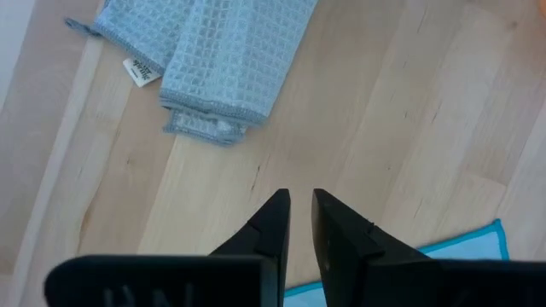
Operator: In end-effector terms, how much left/right and up/down until the tool tip points at the small white label @ [142, 75] in cm? Number only. Positive means right and down.
Robot: -11.9, -4.1
Operator: Measure the sideways offset of the cloth @ [480, 244] from the jaws. Give it in cm. Number only. Count right as positive.
Robot: 16.8
Operator: Report the distance the cloth @ [480, 244] lies ahead of the fingertips along the gripper's heading. Give it in cm. Number only.
Robot: 10.2
